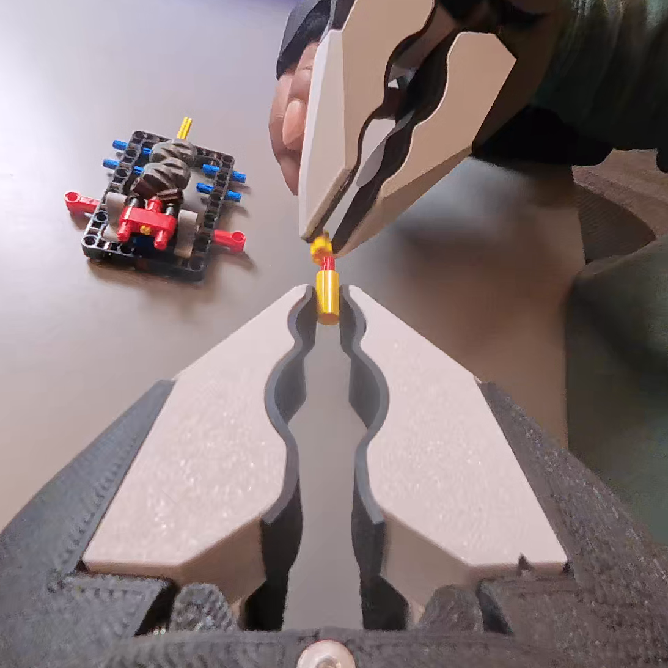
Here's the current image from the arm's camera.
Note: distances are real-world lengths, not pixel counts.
Quick check: how far is the spot at pixel <558, 656> from the spot at pixel <189, 34>? Answer: Approximately 39.5 cm.
Where along the depth axis is the spot at pixel <189, 34>, counting from the camera? Answer: Approximately 34.0 cm.
How far back from the lens is the spot at pixel <622, 341>? Answer: Approximately 25.6 cm.
In this picture, how far from the camera is the spot at pixel <165, 268>? Answer: Approximately 23.2 cm.
What depth does the camera see the spot at pixel <558, 656> at? Answer: Approximately 5.5 cm.
Could you estimate how far the spot at pixel <667, 60> is from the camera? Answer: Approximately 30.0 cm.
What's the distance from my viewpoint to the spot at pixel <607, 337>? Answer: Approximately 26.7 cm.
The spot at pixel <54, 437> — depth? Answer: Approximately 18.9 cm.
